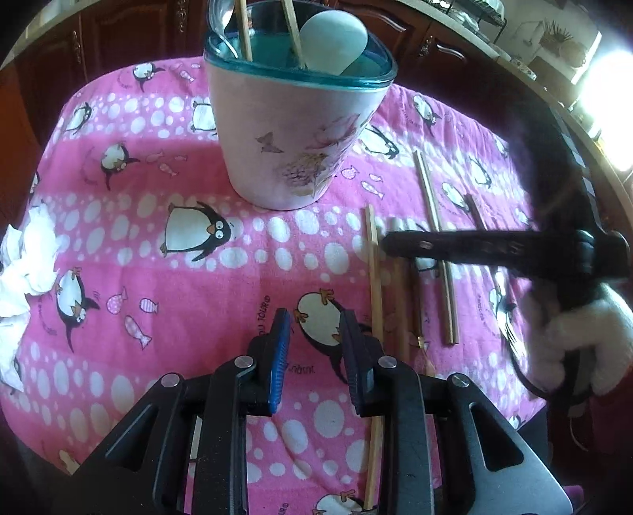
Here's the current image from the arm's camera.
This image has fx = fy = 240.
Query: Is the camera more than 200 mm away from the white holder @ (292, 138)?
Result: no
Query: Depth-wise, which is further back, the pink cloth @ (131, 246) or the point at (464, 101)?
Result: the point at (464, 101)
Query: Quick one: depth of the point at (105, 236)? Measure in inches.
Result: about 5.3 in
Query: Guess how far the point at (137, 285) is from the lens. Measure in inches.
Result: about 5.1 in
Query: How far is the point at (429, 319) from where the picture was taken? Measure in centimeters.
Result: about 17.0 cm
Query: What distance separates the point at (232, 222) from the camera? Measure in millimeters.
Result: about 170 mm
